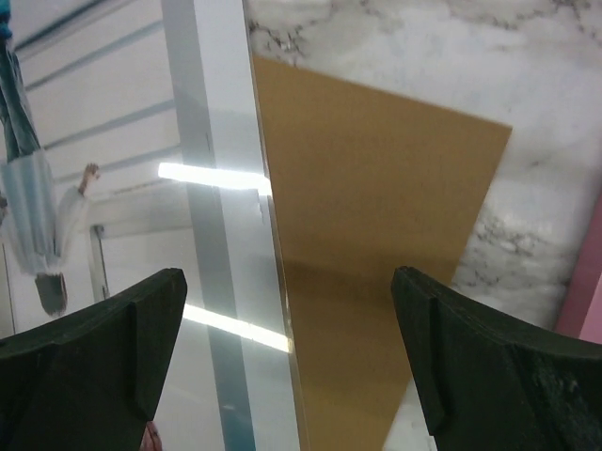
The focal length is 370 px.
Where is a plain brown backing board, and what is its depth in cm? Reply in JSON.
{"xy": [381, 176], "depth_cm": 18.3}
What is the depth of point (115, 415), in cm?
9.3
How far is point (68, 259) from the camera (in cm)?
23.0
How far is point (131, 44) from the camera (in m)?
0.213
